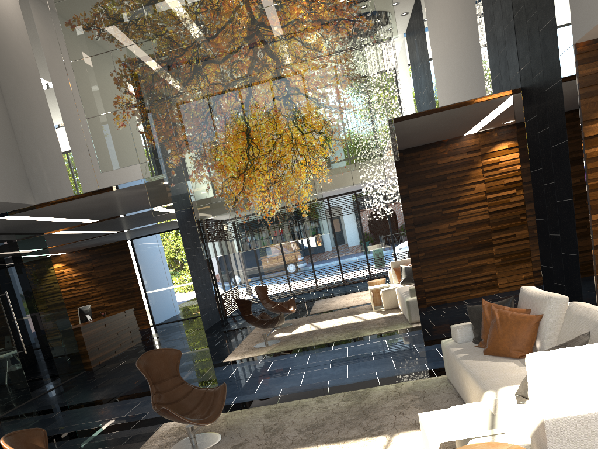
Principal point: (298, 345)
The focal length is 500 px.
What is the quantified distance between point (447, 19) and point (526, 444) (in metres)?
5.26

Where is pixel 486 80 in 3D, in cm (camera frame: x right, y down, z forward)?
(215, -303, 578)

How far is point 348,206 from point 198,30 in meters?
2.46

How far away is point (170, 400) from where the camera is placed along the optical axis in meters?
4.71

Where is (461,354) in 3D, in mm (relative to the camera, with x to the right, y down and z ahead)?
(1388, 76, 4297)

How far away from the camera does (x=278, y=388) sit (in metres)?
6.03

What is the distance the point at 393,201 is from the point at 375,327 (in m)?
1.57

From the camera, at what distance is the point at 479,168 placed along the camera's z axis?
870 cm

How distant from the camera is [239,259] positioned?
21.3 ft

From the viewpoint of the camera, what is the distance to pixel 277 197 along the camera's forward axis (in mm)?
5377

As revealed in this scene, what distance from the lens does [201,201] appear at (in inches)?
215

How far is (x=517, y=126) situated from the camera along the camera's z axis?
20.0 ft

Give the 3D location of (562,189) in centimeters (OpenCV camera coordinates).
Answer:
(271, -160, 518)

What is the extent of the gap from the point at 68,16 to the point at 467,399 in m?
5.46

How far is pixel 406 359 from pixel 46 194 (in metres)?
5.06

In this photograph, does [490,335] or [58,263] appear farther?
[58,263]

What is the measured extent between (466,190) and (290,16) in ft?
16.0

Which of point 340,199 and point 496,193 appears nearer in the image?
point 340,199

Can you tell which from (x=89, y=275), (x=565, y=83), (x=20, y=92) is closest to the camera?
(x=565, y=83)

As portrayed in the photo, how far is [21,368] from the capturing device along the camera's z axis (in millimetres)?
8374

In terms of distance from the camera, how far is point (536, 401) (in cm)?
235

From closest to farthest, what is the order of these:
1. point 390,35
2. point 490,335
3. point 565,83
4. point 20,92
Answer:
point 490,335
point 565,83
point 390,35
point 20,92

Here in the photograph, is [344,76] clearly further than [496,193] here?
No
